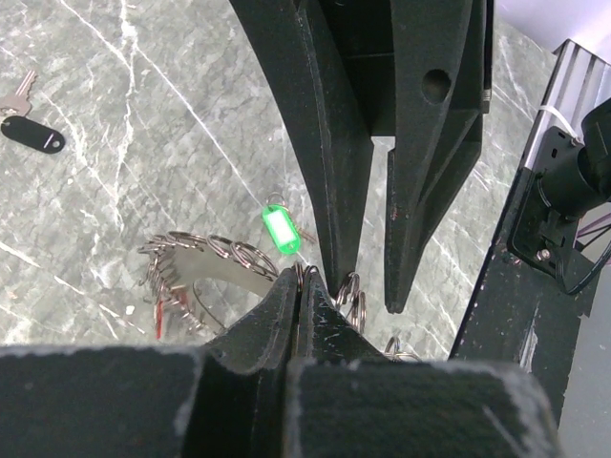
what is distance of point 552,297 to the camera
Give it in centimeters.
About 41.6 centimeters.
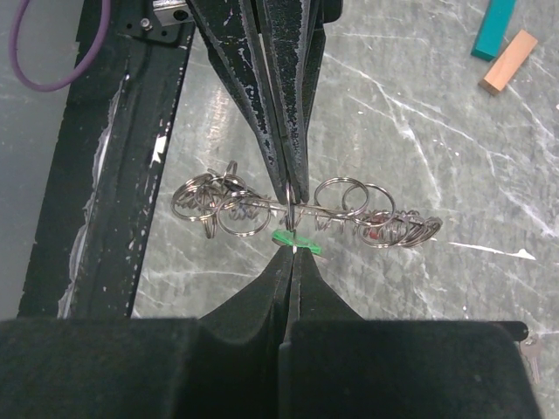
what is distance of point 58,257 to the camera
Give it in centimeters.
About 43.1 centimeters.
